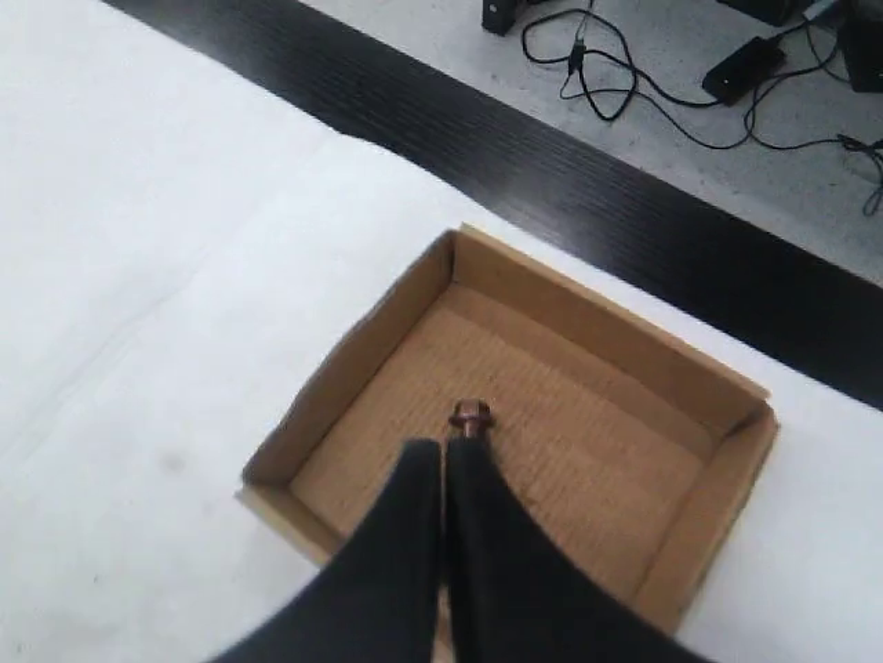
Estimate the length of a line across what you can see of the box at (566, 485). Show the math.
Physical size ≈ 16.7 cm
Edge pixels: (327, 357), (711, 563)
Apparent size = sqrt((711 - 327)^2 + (563 - 357)^2) = 436 px
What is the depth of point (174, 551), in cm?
28.8
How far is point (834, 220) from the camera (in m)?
1.22
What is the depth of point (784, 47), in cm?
140.3
